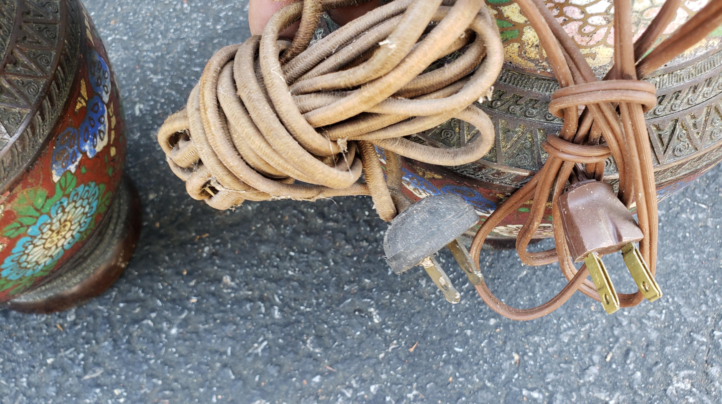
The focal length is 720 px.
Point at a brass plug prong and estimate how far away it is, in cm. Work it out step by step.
Position in the image: (602, 283)
Endpoints: (591, 254), (614, 311)
Size in pixels = sqrt((614 - 591)^2 + (311 - 254)^2) = 61 px
Real size ≈ 1.8 cm
Distance from the camera = focal length * real size / size in pixels = 720 * 1.8 / 61 = 21.2 cm
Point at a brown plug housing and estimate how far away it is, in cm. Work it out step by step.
Position in the image: (596, 220)
Endpoints: (565, 193), (624, 246)
Size in pixels = sqrt((624 - 565)^2 + (246 - 193)^2) = 79 px
Real size ≈ 2.3 cm
Distance from the camera = focal length * real size / size in pixels = 720 * 2.3 / 79 = 21.0 cm
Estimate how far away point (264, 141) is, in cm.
20.2
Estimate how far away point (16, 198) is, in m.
0.261
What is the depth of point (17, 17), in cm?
25.8
